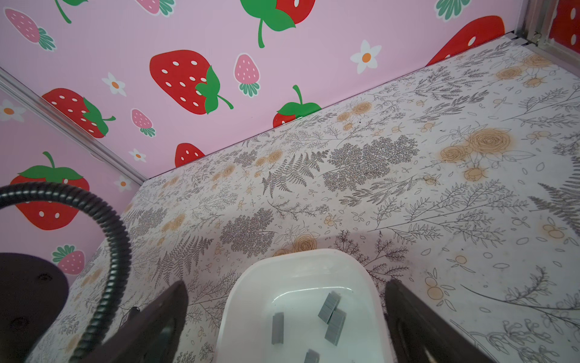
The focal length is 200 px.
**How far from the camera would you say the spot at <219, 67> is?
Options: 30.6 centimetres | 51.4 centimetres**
51.4 centimetres

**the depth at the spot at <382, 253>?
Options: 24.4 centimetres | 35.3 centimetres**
24.4 centimetres

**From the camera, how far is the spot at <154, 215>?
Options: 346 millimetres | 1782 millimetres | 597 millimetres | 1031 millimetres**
597 millimetres

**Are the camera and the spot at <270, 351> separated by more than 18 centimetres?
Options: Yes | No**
Yes

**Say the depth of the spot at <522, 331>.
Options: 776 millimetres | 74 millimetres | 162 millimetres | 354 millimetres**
162 millimetres

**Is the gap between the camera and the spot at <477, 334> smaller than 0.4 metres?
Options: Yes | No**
Yes

